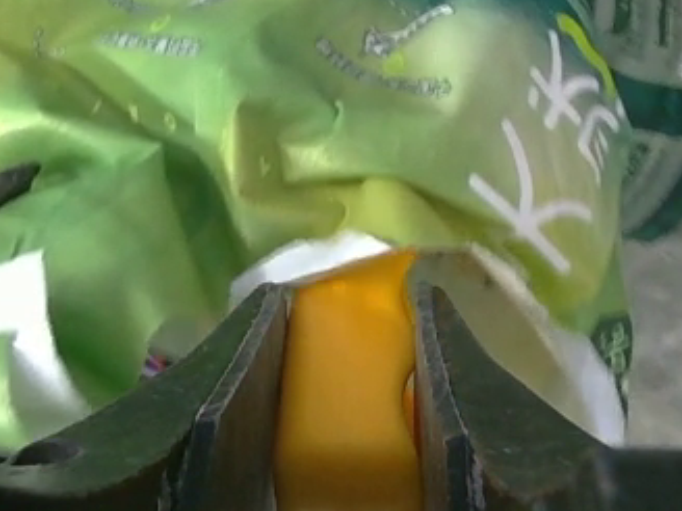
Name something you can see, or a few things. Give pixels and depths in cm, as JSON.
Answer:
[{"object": "green bag", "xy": [325, 61], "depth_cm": 17.7}, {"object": "scoop", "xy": [344, 433], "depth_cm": 11.8}]

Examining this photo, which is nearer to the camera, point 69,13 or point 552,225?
point 552,225

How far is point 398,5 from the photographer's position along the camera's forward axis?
0.613 feet

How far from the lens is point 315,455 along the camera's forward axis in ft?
0.383

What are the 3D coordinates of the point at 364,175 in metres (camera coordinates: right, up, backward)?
(0.005, 0.016, -0.159)

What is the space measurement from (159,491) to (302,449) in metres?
0.053

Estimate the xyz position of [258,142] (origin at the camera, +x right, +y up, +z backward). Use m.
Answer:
(-0.016, 0.023, -0.165)

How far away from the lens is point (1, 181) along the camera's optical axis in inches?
6.76

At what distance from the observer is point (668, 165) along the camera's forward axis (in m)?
0.246

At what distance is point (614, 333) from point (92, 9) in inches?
6.05

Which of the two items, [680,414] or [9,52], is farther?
[680,414]

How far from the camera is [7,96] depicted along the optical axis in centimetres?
18.5

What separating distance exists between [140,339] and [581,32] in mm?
115

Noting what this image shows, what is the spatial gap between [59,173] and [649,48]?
0.515ft

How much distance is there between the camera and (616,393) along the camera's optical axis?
0.193m

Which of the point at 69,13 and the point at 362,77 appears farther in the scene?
the point at 69,13

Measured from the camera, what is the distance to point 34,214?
6.22 inches

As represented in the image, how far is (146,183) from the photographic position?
163 millimetres
